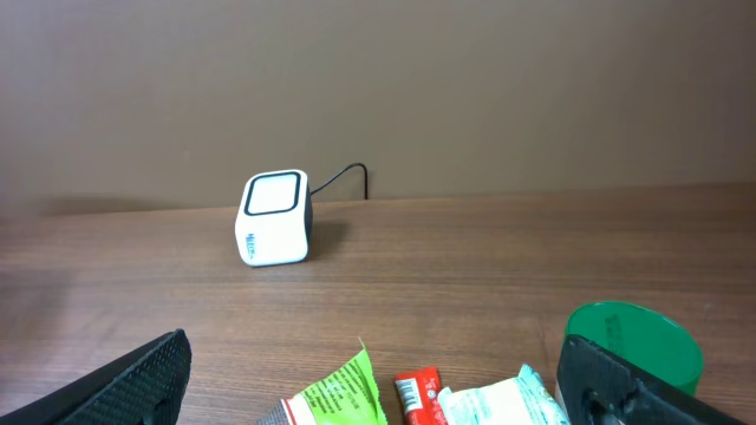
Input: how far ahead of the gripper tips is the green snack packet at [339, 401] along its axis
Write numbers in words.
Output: eleven centimetres
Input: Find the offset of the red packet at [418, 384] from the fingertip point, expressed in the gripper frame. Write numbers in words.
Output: three centimetres to the right, then eighteen centimetres down, then fifteen centimetres forward
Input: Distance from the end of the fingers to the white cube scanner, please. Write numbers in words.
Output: forty-one centimetres
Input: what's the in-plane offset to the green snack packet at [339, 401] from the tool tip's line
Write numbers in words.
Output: two centimetres to the left, then sixteen centimetres down
